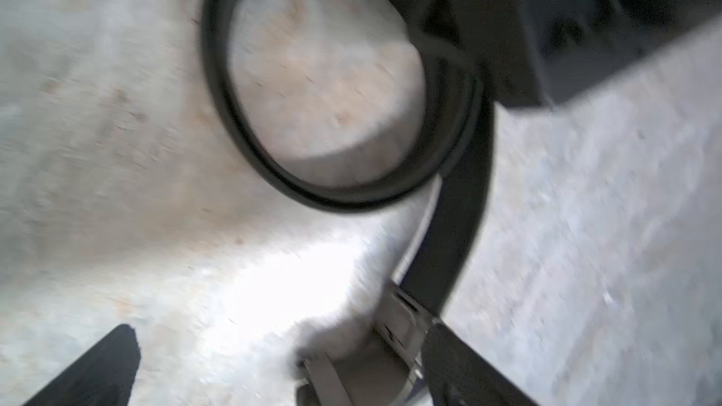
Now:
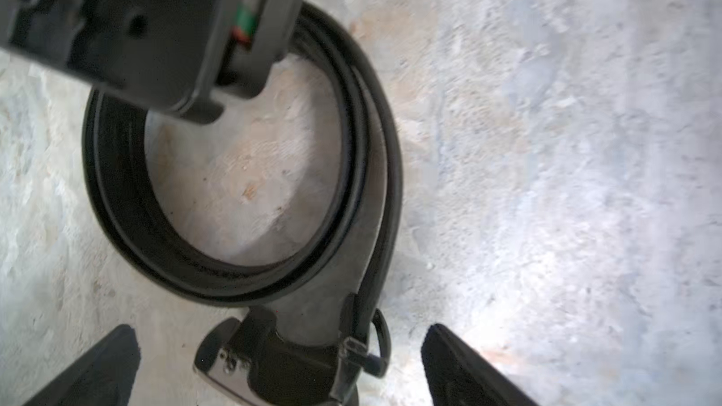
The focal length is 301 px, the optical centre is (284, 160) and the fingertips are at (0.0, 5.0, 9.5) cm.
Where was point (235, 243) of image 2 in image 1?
[306, 151]
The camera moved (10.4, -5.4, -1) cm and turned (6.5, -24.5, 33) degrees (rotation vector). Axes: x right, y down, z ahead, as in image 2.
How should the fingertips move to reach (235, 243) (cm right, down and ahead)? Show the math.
Match in image 1: (306, 151)
Lens distortion: small
With the camera's turn undone = (306, 151) rotated by (-6.5, 24.5, -33) degrees = (441, 133)
Disparity in x = 441 - 235 = 206 px
Pixels from centre = 441 - 284 = 157 px
Depth = (focal length * move right - pixels from centre * move ahead) / disparity = (301 * 10.4 - 157 * (-1)) / 206 = (3130.4 - (-157)) / 206 = 3287.4 / 206 = 16.0 cm
Right of the camera: about -2.6 cm
Down from the camera: about 4.2 cm
Offset = (right, down, depth) - fingertips = (-2.6, 4.2, 16.0) - (0.0, 5.0, 9.5) = (-2.6, -0.8, 6.5) cm
Is that point where the fingertips would close? no
